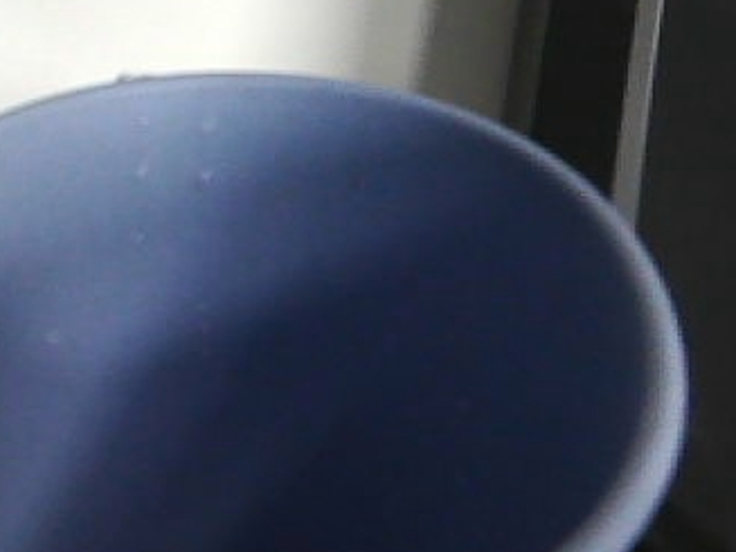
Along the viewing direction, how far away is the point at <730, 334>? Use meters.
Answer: I'd estimate 0.309 m.
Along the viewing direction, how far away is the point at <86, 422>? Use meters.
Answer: I'd estimate 0.136 m.
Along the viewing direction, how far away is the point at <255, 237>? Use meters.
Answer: I'd estimate 0.134 m.
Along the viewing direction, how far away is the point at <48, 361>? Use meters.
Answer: I'd estimate 0.127 m.
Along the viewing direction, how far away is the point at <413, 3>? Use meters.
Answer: I'd estimate 0.344 m.
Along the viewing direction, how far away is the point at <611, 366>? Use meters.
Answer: I'd estimate 0.108 m.
